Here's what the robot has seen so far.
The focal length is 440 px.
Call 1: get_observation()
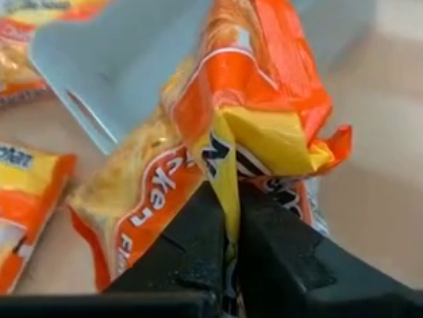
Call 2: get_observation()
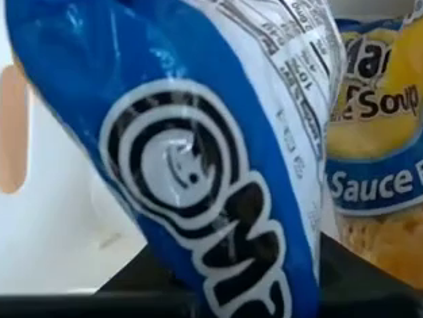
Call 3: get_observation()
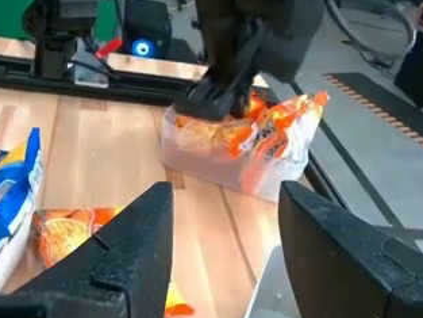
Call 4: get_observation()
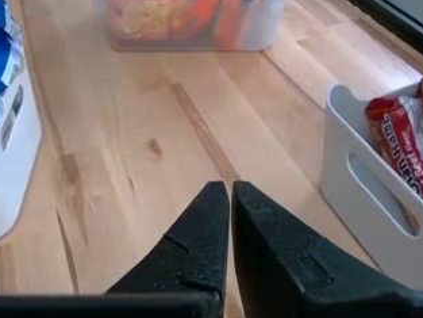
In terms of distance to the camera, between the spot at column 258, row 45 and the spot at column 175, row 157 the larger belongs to the spot at column 258, row 45.
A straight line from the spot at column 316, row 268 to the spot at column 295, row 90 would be 14 in long.
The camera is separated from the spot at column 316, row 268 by 3 in.
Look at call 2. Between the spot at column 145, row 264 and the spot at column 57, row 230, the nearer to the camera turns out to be the spot at column 145, row 264.
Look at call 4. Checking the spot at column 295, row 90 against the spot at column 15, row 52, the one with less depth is the spot at column 15, row 52.
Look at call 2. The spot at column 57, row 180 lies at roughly 9 in from the camera.
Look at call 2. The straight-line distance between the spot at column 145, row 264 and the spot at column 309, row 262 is 1 in.
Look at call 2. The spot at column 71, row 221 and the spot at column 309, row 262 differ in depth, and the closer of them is the spot at column 309, row 262.
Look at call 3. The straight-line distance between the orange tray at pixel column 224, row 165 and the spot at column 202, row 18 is 8 in.
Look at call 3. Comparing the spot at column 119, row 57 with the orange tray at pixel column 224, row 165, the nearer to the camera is the orange tray at pixel column 224, row 165.
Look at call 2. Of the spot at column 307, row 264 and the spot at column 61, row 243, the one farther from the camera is the spot at column 61, row 243.
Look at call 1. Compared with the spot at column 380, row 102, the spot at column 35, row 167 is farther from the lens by 2 in.
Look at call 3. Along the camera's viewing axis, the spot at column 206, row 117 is 17 in out.
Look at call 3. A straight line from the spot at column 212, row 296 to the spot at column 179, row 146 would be 8 in long.
